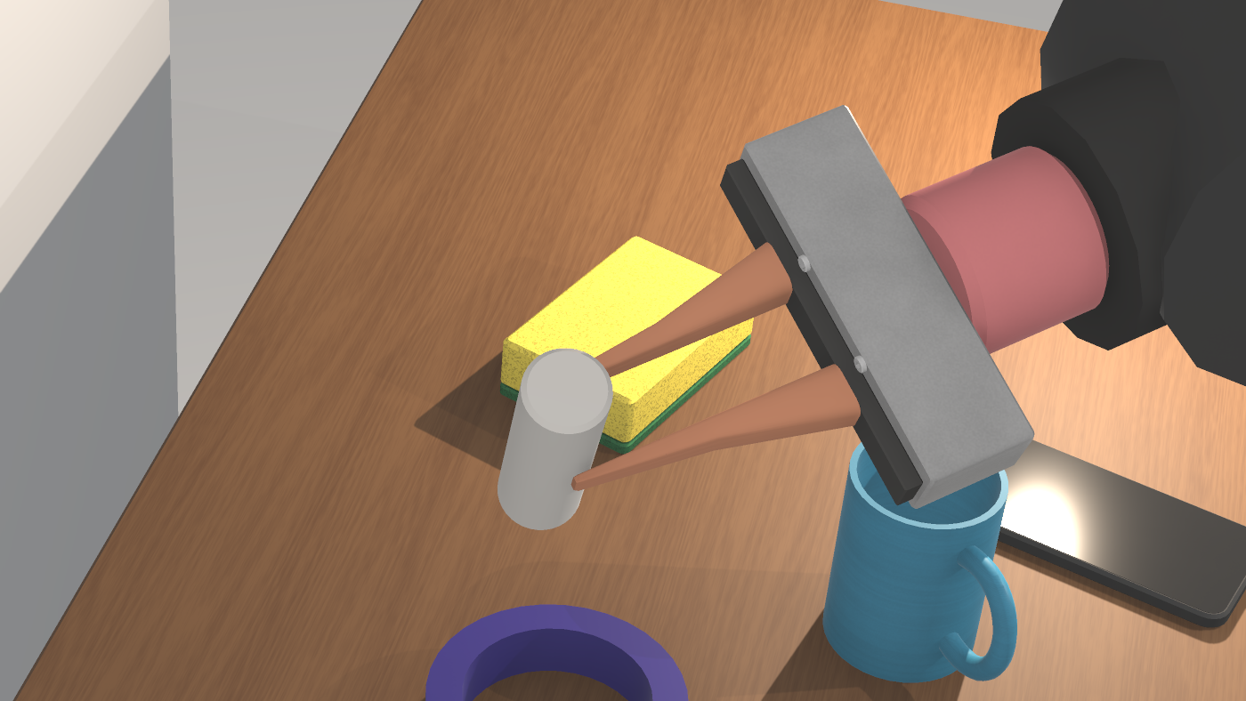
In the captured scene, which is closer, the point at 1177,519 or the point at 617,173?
the point at 1177,519

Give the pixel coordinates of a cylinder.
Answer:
[553, 437]

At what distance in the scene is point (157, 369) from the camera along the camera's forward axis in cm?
184.8

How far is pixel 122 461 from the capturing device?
71.29 inches

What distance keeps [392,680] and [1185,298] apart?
17.58 inches

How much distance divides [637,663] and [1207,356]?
14.46 inches

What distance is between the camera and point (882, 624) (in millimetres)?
1121

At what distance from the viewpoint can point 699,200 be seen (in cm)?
140.6

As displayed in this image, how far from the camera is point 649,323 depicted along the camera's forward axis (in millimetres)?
1266

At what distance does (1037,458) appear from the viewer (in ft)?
4.099

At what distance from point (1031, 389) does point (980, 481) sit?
0.590 feet

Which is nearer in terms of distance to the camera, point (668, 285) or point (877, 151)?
point (668, 285)

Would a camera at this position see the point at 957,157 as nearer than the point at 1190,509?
No

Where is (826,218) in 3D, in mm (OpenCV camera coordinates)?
(58, -38, 780)

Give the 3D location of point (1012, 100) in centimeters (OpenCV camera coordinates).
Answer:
(21.6, -13.9, 150.9)

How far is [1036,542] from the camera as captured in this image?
1203mm

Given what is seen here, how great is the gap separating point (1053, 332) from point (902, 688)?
27.2cm

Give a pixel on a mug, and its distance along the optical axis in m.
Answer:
(918, 581), 1.103 m

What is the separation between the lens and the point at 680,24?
154.4cm
